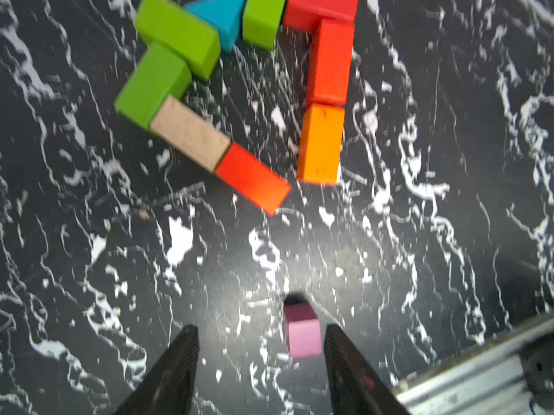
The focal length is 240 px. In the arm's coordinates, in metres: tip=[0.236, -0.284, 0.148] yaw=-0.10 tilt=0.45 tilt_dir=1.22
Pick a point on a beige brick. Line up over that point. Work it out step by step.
Beige brick: pixel (181, 127)
Going straight down, the gripper lands at: (247, 255)
Error right in the picture ≈ -0.053 m
Error up in the picture ≈ 0.104 m
Picture right, in the arm's axes = (cos(yaw), sin(yaw)) = (cos(-0.10), sin(-0.10)) = (0.995, -0.100)
Picture up, in the arm's axes = (-sin(yaw), cos(yaw)) = (0.100, 0.995)
Move = error right × picture right + error up × picture up = -0.053 × (0.995, -0.100) + 0.104 × (0.100, 0.995) = (-0.042, 0.109) m
Target = tip + move = (0.236, -0.284) + (-0.042, 0.109) = (0.194, -0.175) m
Distance to move = √((-0.042)² + 0.109²) = 0.117 m
Lined up to begin with (within 0.02 m)? 0.117 ≥ 0.02, so no
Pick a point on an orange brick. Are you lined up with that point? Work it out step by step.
Orange brick: pixel (324, 118)
Going straight down, the gripper lands at: (247, 255)
Error right in the picture ≈ 0.063 m
Error up in the picture ≈ 0.114 m
Picture right, in the arm's axes = (cos(yaw), sin(yaw)) = (cos(-0.10), sin(-0.10)) = (0.995, -0.100)
Picture up, in the arm's axes = (-sin(yaw), cos(yaw)) = (0.100, 0.995)
Move = error right × picture right + error up × picture up = 0.063 × (0.995, -0.100) + 0.114 × (0.100, 0.995) = (0.074, 0.107) m
Target = tip + move = (0.236, -0.284) + (0.074, 0.107) = (0.310, -0.177) m
Distance to move = √(0.074² + 0.107²) = 0.130 m
Lined up (within 0.02 m)? 0.130 ≥ 0.02, so no
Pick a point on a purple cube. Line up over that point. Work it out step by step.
Purple cube: pixel (302, 324)
Going straight down, the gripper lands at: (247, 255)
Error right in the picture ≈ 0.046 m
Error up in the picture ≈ -0.052 m
Picture right, in the arm's axes = (cos(yaw), sin(yaw)) = (cos(-0.10), sin(-0.10)) = (0.995, -0.100)
Picture up, in the arm's axes = (-sin(yaw), cos(yaw)) = (0.100, 0.995)
Move = error right × picture right + error up × picture up = 0.046 × (0.995, -0.100) + (-0.052) × (0.100, 0.995) = (0.041, -0.056) m
Target = tip + move = (0.236, -0.284) + (0.041, -0.056) = (0.277, -0.340) m
Distance to move = √(0.041² + (-0.056)²) = 0.069 m
Lined up to begin with (within 0.02 m)? 0.069 ≥ 0.02, so no
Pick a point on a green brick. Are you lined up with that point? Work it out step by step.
Green brick: pixel (165, 23)
Going straight down, the gripper lands at: (247, 255)
Error right in the picture ≈ -0.063 m
Error up in the picture ≈ 0.178 m
Picture right, in the arm's axes = (cos(yaw), sin(yaw)) = (cos(-0.10), sin(-0.10)) = (0.995, -0.100)
Picture up, in the arm's axes = (-sin(yaw), cos(yaw)) = (0.100, 0.995)
Move = error right × picture right + error up × picture up = -0.063 × (0.995, -0.100) + 0.178 × (0.100, 0.995) = (-0.045, 0.183) m
Target = tip + move = (0.236, -0.284) + (-0.045, 0.183) = (0.191, -0.101) m
Distance to move = √((-0.045)² + 0.183²) = 0.188 m
Lined up (within 0.02 m)? 0.188 ≥ 0.02, so no
